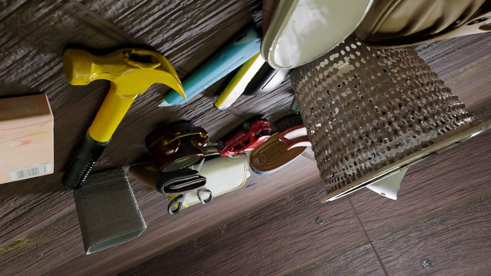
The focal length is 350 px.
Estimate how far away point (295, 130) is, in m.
0.720
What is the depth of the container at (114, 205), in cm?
59.2
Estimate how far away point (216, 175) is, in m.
0.745
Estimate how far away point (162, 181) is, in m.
0.588
